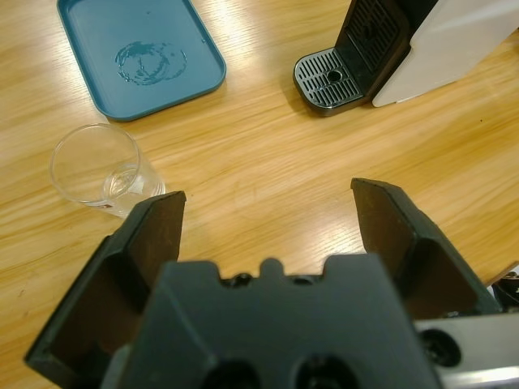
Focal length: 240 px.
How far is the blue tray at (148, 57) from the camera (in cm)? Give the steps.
True size: about 17.0 cm
Edge pixels: (79, 65), (201, 22)
Size in the image = sqrt((201 - 79)^2 + (65 - 22)^2) = 129 px
Distance from the camera = focal length * true size / size in the image = 240 * 17.0 / 129 = 31.6 cm
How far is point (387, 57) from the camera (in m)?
0.260
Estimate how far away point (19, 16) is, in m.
0.313
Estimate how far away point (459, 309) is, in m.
0.064
